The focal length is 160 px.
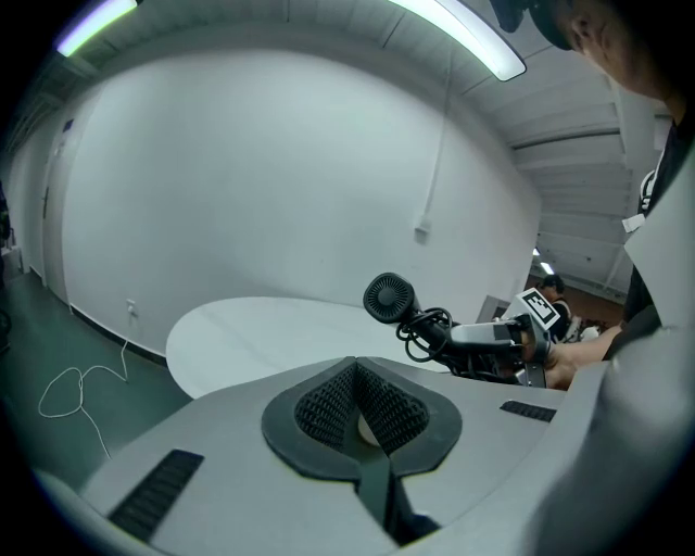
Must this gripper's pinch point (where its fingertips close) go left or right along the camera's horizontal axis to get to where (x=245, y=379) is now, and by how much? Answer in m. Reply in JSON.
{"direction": "left", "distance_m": 0.252}

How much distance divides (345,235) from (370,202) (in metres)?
0.23

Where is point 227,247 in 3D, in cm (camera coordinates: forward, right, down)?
(70.5, -61.4, -15.3)

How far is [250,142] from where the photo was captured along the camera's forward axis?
0.60 meters

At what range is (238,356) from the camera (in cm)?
36.4

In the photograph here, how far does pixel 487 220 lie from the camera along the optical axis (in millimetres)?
1078

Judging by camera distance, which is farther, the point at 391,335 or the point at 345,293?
the point at 345,293

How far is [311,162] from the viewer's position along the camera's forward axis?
706 mm

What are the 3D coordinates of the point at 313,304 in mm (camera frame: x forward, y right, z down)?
(840, -192, 143)

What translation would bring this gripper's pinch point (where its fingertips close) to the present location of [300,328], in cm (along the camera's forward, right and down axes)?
(48.8, -19.8, 14.2)

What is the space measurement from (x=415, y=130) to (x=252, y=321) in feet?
4.36

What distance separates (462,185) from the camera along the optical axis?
0.94 m

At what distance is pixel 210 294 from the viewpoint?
73.1cm

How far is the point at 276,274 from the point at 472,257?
1.40 metres

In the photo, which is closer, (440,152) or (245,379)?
(245,379)

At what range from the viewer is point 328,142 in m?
0.70

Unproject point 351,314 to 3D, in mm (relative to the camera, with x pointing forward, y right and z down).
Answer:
(852, 7, 196)

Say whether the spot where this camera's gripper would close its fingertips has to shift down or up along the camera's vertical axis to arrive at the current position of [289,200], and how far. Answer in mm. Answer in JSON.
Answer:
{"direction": "up", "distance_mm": 431}

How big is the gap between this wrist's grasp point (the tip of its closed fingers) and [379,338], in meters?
0.62

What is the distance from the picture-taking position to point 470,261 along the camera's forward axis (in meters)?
1.13

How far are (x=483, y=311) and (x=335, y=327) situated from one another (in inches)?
58.44

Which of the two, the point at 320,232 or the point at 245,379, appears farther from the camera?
the point at 320,232

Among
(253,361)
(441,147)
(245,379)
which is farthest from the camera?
(441,147)

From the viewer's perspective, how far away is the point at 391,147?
0.77 m

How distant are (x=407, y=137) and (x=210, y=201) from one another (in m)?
1.15

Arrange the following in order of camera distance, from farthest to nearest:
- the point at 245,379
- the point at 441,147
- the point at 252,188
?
the point at 441,147 → the point at 252,188 → the point at 245,379

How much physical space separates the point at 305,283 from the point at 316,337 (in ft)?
1.17
